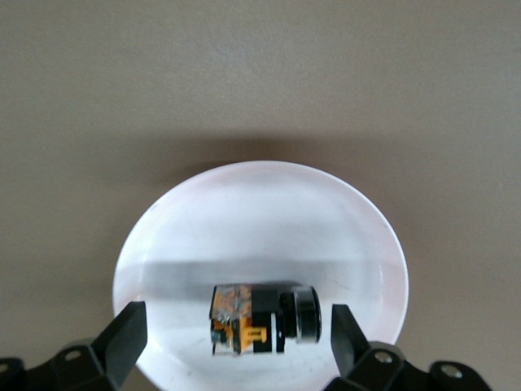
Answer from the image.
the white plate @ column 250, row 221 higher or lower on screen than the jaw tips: higher
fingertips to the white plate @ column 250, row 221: 2 inches
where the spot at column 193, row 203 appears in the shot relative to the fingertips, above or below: above
